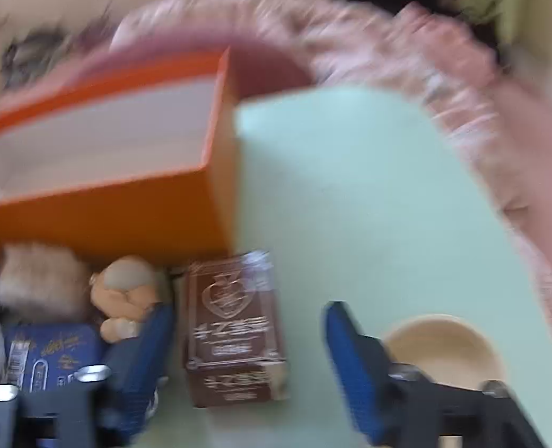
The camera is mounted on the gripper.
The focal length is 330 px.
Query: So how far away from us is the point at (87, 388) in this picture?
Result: Approx. 6 centimetres.
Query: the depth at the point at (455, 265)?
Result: Approx. 19 centimetres.
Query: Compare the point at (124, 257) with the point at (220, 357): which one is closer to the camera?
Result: The point at (220, 357).
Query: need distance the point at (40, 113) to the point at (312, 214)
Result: Approx. 26 centimetres.
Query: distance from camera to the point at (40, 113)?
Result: Approx. 23 centimetres.
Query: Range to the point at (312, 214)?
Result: Approx. 22 centimetres.
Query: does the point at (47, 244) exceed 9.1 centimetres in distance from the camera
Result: Yes.
